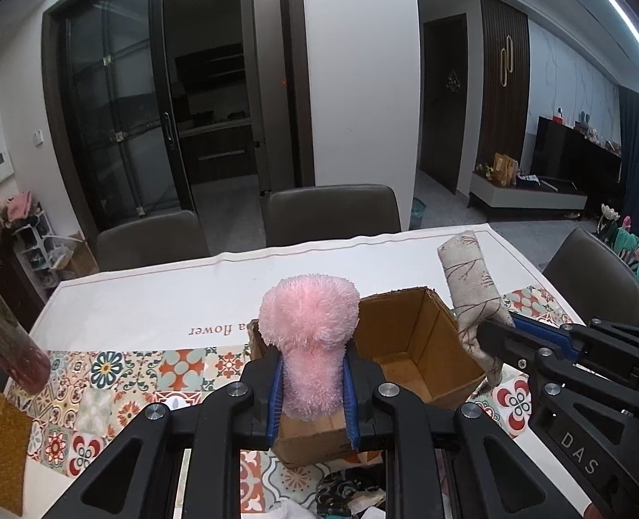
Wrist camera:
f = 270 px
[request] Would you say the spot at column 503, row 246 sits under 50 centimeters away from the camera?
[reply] no
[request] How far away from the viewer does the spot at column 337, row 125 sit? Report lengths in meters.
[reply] 1.292 meters
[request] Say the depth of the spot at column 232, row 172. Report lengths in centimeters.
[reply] 324.5 centimeters
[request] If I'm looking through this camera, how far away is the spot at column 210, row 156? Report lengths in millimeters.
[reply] 3074 millimeters
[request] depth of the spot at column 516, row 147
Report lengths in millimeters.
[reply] 2198 millimeters
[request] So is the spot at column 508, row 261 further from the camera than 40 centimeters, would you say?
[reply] yes
